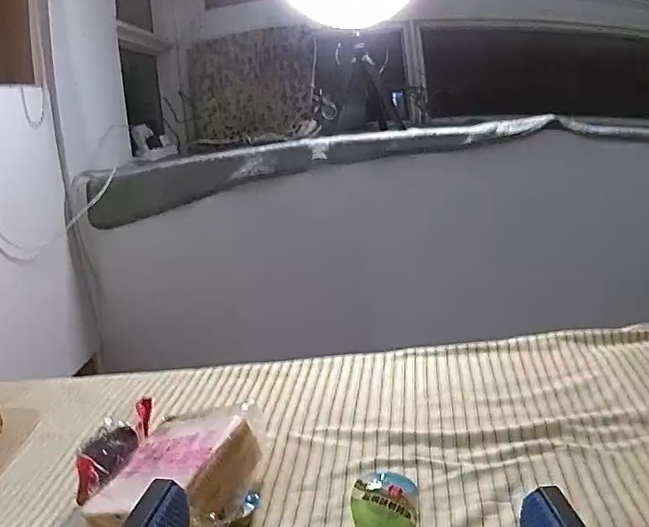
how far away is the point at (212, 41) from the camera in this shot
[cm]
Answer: roughly 147.7 centimeters
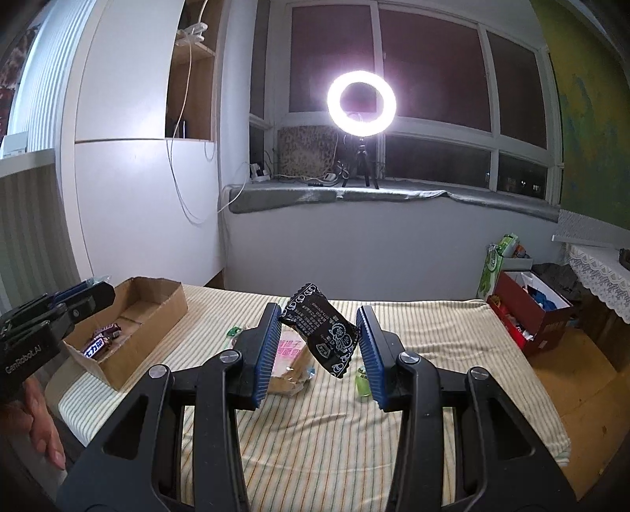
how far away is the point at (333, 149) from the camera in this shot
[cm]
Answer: roughly 142.1 centimeters
